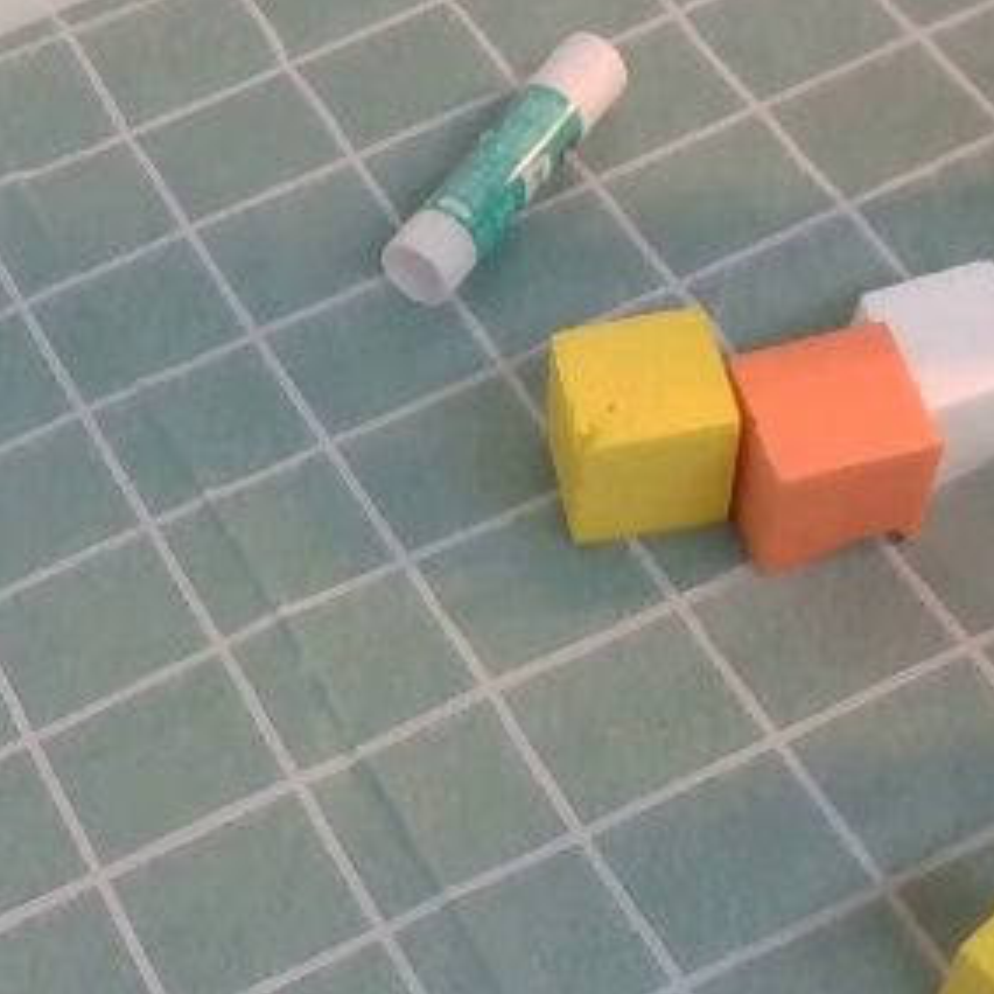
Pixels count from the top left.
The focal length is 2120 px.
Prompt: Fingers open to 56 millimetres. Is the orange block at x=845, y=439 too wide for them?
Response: no

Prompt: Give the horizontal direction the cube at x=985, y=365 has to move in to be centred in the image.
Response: left

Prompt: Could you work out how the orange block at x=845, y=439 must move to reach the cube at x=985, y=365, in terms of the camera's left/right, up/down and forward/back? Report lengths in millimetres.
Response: 34 to the right, 18 up, 15 forward

